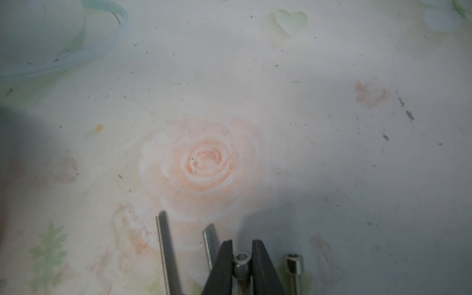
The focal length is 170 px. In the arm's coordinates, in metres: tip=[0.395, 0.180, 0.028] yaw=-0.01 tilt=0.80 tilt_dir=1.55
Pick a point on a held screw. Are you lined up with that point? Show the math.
Held screw: pixel (241, 263)
Going straight down, the gripper lands at: (239, 247)
Gap right in the picture ~ 0.000 m
Gap up in the picture ~ -0.005 m
Picture right, in the arm's axes = (cos(yaw), sin(yaw)) = (cos(-0.01), sin(-0.01)) = (1.000, -0.010)
Picture up, in the arm's axes = (-sin(yaw), cos(yaw)) = (0.010, 1.000)
Move = gap right * picture right + gap up * picture up = 0.000 * (1.000, -0.010) + (-0.005) * (0.010, 1.000) = (0.000, -0.005) m
Goal = tip + move = (0.395, 0.180) + (0.000, -0.005) = (0.395, 0.175) m
Distance to move = sqrt(0.000**2 + (-0.005)**2) = 0.005 m
Lined up (within 0.02 m)? 0.005 < 0.02, so yes
